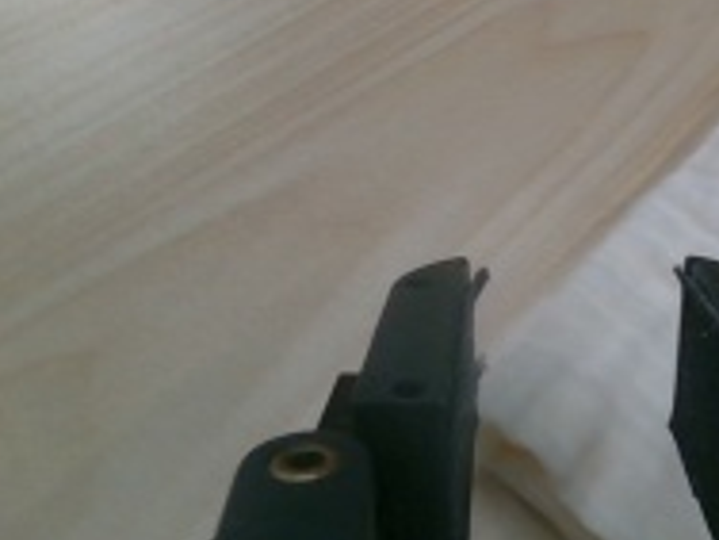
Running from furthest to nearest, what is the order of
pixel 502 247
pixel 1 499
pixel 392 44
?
pixel 392 44, pixel 502 247, pixel 1 499

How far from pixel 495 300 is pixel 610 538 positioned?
46 millimetres

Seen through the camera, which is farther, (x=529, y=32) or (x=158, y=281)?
(x=529, y=32)

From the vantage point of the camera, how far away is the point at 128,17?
187 millimetres

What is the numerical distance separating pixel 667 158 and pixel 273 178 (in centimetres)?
8.0

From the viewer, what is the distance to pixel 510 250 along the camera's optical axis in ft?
0.51

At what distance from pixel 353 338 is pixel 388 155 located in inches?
1.62

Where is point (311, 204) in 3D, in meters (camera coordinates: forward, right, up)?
(0.161, -0.008, 0.012)

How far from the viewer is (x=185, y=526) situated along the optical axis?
0.429ft

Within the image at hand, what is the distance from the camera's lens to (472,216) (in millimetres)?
159

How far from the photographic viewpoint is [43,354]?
0.480 ft

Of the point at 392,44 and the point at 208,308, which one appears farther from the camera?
the point at 392,44

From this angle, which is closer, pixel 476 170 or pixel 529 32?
pixel 476 170

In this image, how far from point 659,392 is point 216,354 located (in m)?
0.08

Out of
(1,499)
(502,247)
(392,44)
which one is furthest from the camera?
(392,44)

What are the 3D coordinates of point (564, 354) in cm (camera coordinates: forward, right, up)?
(14.3, 3.6, -1.5)

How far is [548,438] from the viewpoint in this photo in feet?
0.44

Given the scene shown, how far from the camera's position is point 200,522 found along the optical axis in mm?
131

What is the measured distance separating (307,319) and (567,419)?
0.05m

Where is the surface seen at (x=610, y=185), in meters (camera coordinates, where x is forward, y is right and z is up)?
(0.162, 0.051, 0.017)

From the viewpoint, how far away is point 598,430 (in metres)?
0.14

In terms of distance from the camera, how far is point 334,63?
0.591ft

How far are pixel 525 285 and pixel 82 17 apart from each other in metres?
0.11
